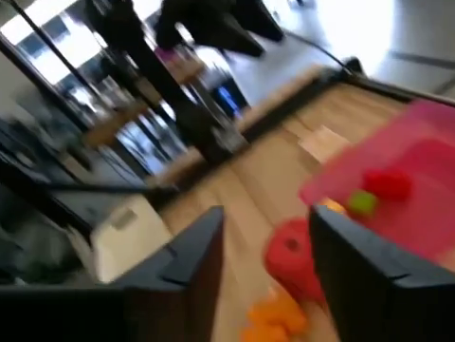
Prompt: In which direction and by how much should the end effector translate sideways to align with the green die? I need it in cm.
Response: right by 16.9 centimetres

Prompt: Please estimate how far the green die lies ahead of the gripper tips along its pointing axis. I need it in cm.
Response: roughly 32.3 centimetres

